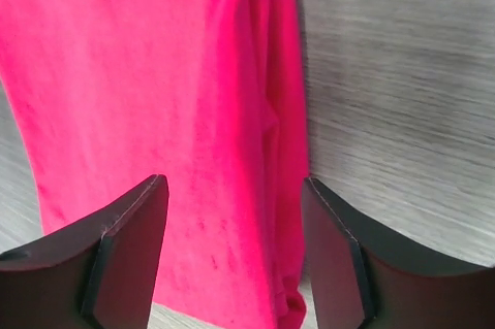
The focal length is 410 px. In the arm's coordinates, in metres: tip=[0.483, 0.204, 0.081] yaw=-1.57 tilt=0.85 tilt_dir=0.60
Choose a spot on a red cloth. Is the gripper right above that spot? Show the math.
Red cloth: pixel (140, 32)
Where the gripper would land: (267, 167)
Gap right in the image ≈ -0.077 m
Gap up in the image ≈ 0.058 m
Image right, in the arm's axes = (cos(yaw), sin(yaw)) = (cos(-1.57), sin(-1.57)) = (0.001, -1.000)
Image up, in the arm's axes = (-sin(yaw), cos(yaw)) = (1.000, 0.001)
Move = gap right * image right + gap up * image up = -0.077 * (0.001, -1.000) + 0.058 * (1.000, 0.001) = (0.058, 0.077) m
Goal = tip + move = (0.483, 0.204) + (0.058, 0.077) = (0.541, 0.281) m
Length of the move = sqrt(0.058^2 + 0.077^2) = 0.096 m
Lined up (within 0.02 m)? 0.096 >= 0.02, so no
